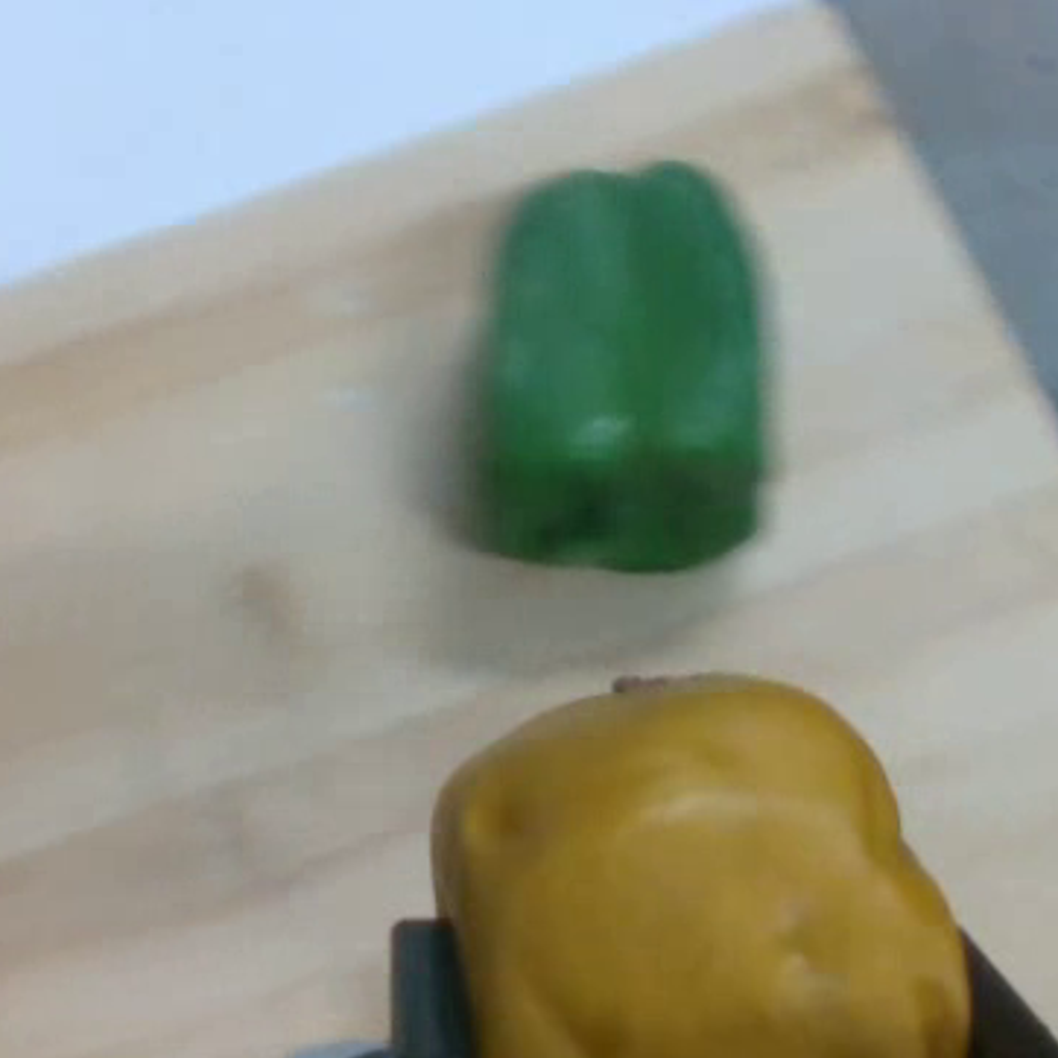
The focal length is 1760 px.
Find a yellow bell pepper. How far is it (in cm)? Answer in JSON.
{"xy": [717, 971], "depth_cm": 15.4}
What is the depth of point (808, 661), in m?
0.405
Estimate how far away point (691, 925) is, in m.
0.156
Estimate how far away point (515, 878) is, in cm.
16.6
